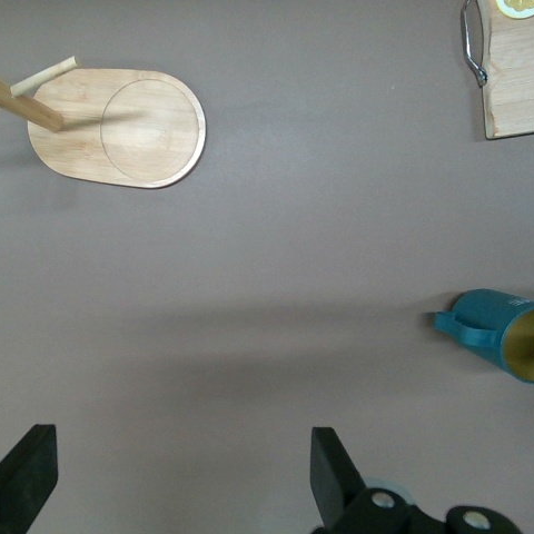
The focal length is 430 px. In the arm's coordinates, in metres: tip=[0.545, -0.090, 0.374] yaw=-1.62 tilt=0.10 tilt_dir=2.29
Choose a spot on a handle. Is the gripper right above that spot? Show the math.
Handle: at (480, 338)
Going straight down, the gripper lands at: (226, 273)
Offset right in the picture ≈ 0.262 m
Offset up in the picture ≈ -0.053 m
Picture right, in the arm's axes = (cos(yaw), sin(yaw)) = (cos(-1.62), sin(-1.62)) = (-0.049, -0.999)
Picture up, in the arm's axes = (-sin(yaw), cos(yaw)) = (0.999, -0.049)
Move = offset right * picture right + offset up * picture up = 0.262 * (-0.049, -0.999) + (-0.053) * (0.999, -0.049) = (-0.066, -0.259) m
Target = tip + move = (0.545, -0.090) + (-0.066, -0.259) = (0.479, -0.349) m
Distance to move = sqrt((-0.066)^2 + (-0.259)^2) = 0.267 m
Lined up (within 0.02 m)? 0.267 >= 0.02, so no
